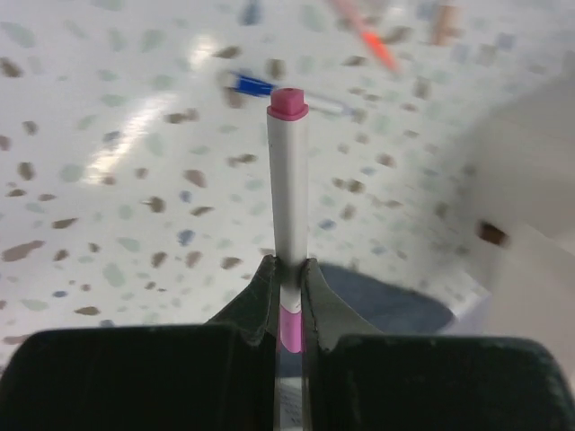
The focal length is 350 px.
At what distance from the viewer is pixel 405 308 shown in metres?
0.51

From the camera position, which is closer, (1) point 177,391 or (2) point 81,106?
(1) point 177,391

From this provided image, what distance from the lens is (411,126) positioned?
35.0 cm

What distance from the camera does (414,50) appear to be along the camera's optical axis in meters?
0.31

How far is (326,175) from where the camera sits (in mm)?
344

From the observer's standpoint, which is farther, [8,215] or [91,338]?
[8,215]

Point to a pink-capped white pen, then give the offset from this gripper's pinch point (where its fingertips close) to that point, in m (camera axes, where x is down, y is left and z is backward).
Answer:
[288,180], offset (-0.031, 0.000, 0.040)

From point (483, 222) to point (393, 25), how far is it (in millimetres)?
274

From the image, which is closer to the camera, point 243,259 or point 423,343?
point 423,343

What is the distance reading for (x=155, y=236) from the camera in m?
0.31

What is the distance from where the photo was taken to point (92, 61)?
22.7 centimetres

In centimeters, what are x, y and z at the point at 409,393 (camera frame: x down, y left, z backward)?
(1.5, -1.0, -3.0)

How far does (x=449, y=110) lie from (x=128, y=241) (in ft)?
1.09

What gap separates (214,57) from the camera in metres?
0.25

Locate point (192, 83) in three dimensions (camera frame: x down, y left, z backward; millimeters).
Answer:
(-100, 74, -256)

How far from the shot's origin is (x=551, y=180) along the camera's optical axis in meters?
0.32

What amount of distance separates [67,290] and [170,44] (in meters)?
0.22

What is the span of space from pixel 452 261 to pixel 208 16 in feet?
1.44
